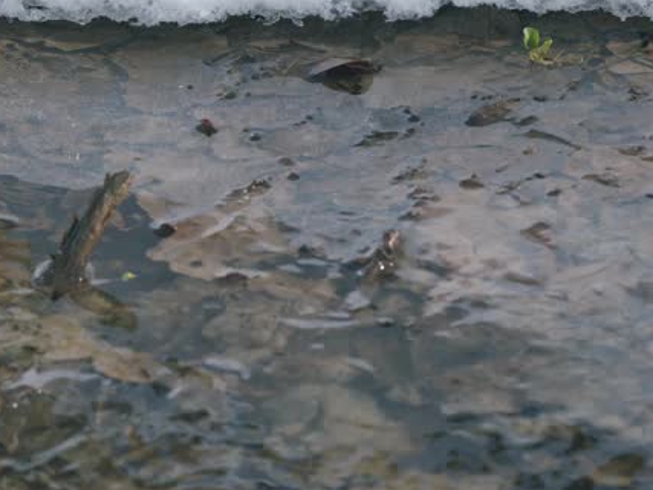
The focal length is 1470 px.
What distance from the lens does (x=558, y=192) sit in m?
3.48

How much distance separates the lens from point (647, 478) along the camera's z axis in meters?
2.75

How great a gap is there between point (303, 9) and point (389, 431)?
159cm

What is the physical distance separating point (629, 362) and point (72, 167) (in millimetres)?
1472

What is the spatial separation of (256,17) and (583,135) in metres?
1.03

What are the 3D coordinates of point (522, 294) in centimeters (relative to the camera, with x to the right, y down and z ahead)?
(43, 11, 319)

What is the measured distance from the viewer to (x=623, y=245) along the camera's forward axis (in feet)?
10.9

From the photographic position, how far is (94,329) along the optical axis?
3.15 meters

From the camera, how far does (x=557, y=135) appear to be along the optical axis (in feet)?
12.1

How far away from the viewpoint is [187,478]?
9.15ft

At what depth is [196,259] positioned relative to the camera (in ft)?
10.9

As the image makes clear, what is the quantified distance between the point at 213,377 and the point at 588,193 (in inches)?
40.9

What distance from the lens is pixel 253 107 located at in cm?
384

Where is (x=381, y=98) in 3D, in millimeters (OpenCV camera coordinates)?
(146, -384, 3852)

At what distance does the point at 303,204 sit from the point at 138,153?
0.48 m

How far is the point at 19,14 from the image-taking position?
4171 mm

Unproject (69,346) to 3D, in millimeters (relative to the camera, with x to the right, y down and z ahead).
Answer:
(-530, 210, 3099)
